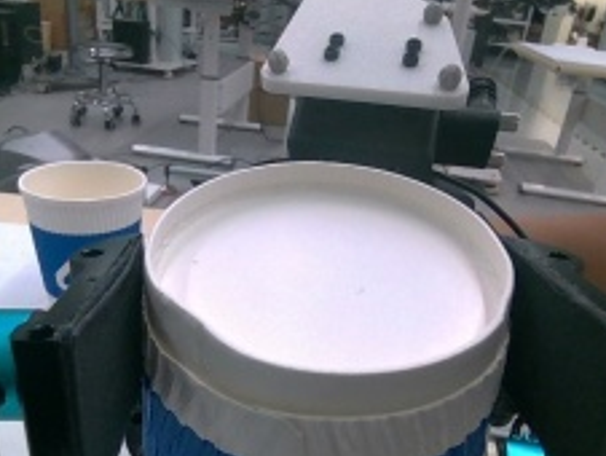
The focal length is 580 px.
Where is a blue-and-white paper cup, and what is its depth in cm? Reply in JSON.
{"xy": [331, 277], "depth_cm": 9.4}
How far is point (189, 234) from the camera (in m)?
0.10
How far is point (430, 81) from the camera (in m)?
0.15
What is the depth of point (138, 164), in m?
2.67
